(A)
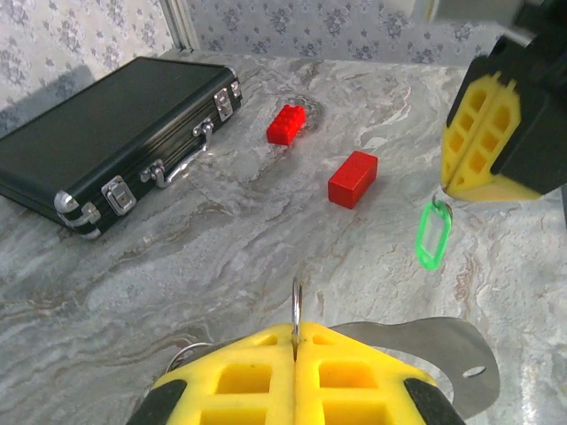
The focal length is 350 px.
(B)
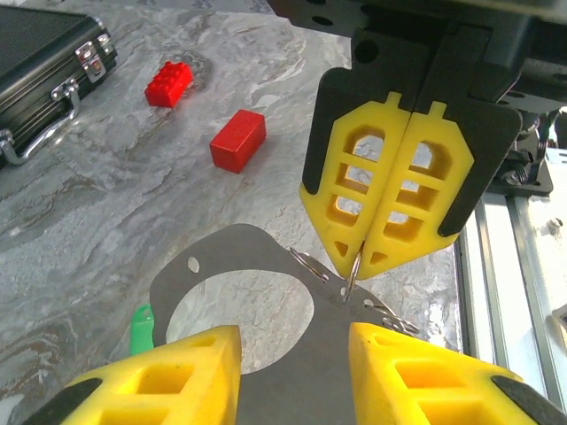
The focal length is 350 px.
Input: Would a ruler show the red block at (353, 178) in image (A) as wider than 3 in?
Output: No
